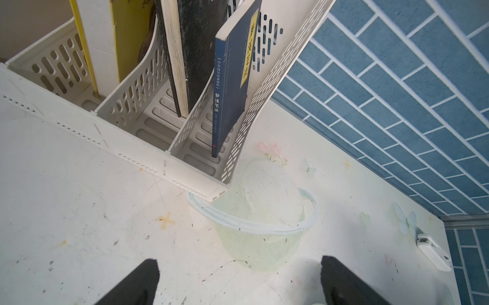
How far left/right must the TCP travel to sit in line with the cream slotted file organizer seen at x=148, y=95?
left by 14.6 cm
if the hand moves 40 cm straight ahead, does it still fall short of the cream slotted file organizer seen at x=148, y=95
Reply YES or NO.
NO
